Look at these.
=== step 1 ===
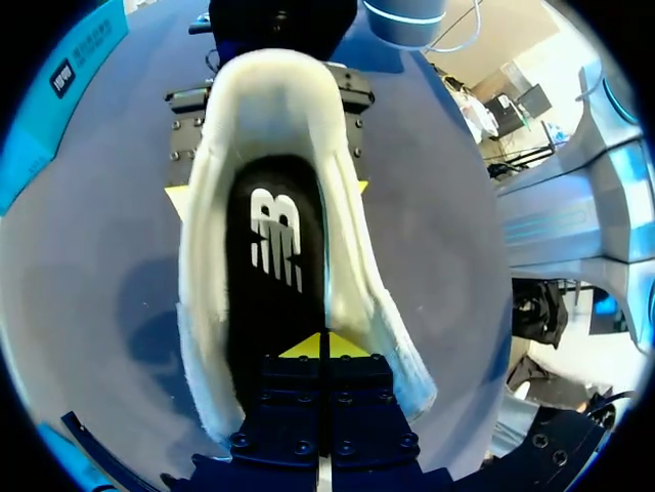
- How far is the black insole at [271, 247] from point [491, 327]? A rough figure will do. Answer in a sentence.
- The real-world distance between the black insole at [271, 247] and point [491, 327] is approximately 31 centimeters.
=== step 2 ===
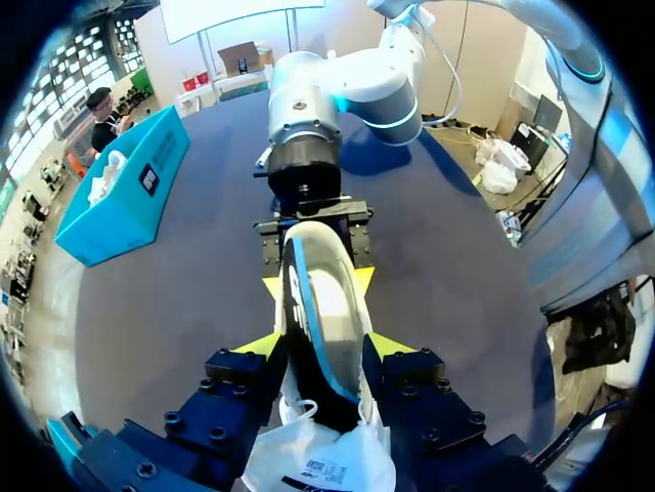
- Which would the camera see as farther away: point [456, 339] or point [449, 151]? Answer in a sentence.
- Of the two, point [456, 339] and point [449, 151], the farther is point [449, 151].
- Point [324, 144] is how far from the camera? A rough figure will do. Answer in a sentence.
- Looking through the camera, point [324, 144] is about 18 centimeters away.
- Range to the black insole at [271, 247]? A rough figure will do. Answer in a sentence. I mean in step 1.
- Along the camera's viewing axis, the black insole at [271, 247] is 12 centimeters out.
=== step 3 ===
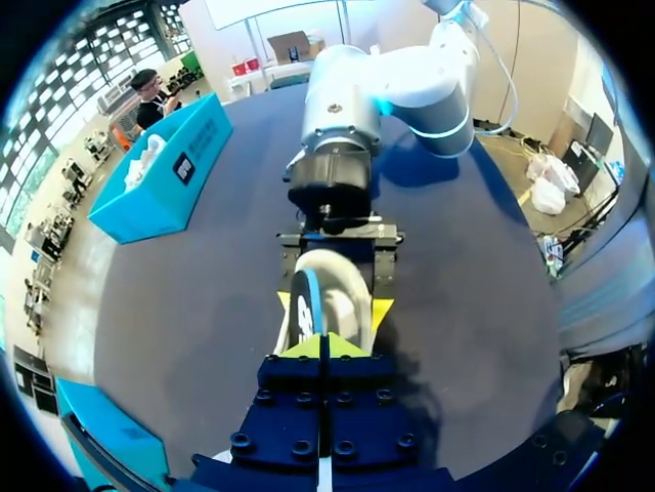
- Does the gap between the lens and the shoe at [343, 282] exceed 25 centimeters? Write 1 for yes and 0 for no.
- 0
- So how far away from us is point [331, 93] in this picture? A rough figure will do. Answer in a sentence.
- The range from the camera to point [331, 93] is 20 centimeters.
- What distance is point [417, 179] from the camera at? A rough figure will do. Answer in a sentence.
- From the viewpoint of this photo, point [417, 179] is 33 centimeters away.
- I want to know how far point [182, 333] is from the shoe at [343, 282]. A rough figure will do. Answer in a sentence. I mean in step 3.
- Measured point to point, point [182, 333] and the shoe at [343, 282] are 28 centimeters apart.
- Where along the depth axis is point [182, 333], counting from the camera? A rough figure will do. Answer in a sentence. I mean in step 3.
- Judging by eye, point [182, 333] is 26 centimeters from the camera.
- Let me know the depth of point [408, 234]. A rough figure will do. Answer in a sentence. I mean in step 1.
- The depth of point [408, 234] is 20 centimeters.
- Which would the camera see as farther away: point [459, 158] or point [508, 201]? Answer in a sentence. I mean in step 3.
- Measured from the camera, the farther of point [459, 158] and point [508, 201] is point [459, 158].
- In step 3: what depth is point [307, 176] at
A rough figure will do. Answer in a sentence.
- From where the picture was taken, point [307, 176] is about 15 centimeters away.
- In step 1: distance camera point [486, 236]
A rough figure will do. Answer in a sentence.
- From where the picture was taken, point [486, 236] is about 24 centimeters away.
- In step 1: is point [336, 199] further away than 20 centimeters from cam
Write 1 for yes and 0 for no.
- 0
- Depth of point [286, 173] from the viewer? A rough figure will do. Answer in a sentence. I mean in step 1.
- The estimated depth of point [286, 173] from the camera is 11 centimeters.
